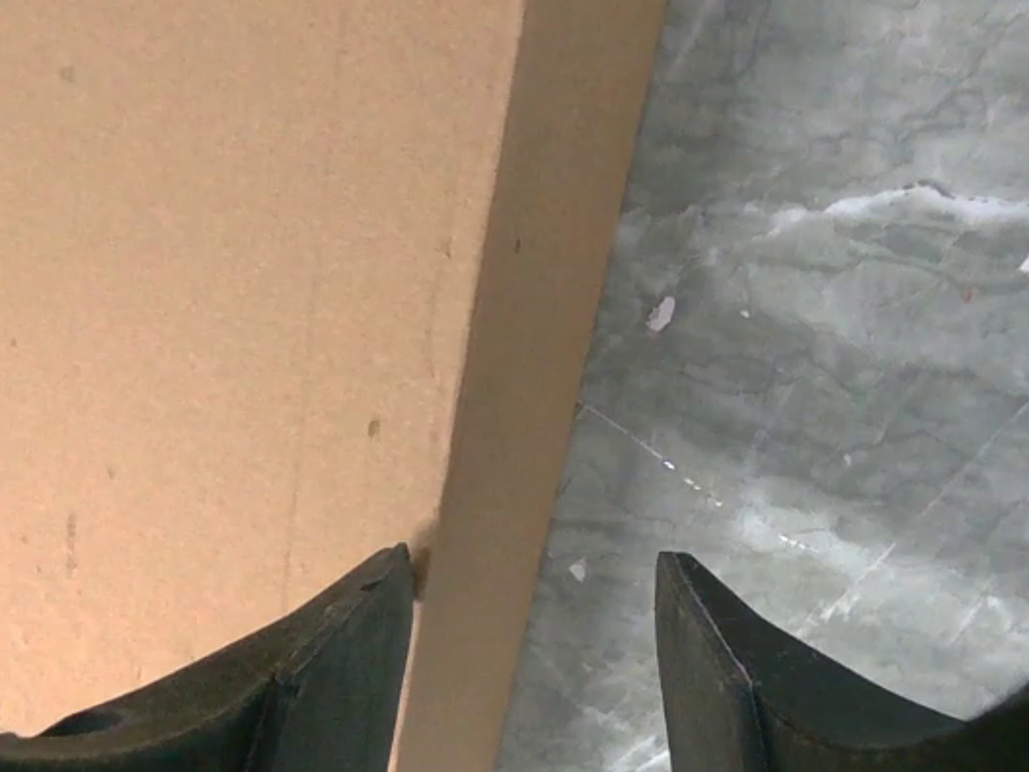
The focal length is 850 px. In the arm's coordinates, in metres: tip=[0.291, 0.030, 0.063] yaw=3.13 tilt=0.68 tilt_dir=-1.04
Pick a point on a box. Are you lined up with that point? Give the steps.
Box: pixel (191, 238)
Spot straight below the gripper: (636, 478)
Offset right in the image ~ -0.066 m
Offset up in the image ~ 0.055 m
Image right, in the arm's axes = (cos(yaw), sin(yaw)) = (cos(3.13), sin(3.13)) = (-1.000, 0.012)
Image up, in the arm's axes = (-sin(yaw), cos(yaw)) = (-0.012, -1.000)
Move = offset right * image right + offset up * image up = -0.066 * (-1.000, 0.012) + 0.055 * (-0.012, -1.000) = (0.065, -0.056) m
Goal = tip + move = (0.291, 0.030) + (0.065, -0.056) = (0.356, -0.026) m
Length of the move = sqrt(0.065**2 + (-0.056)**2) = 0.086 m
Lined up (within 0.02 m)? 0.086 >= 0.02, so no
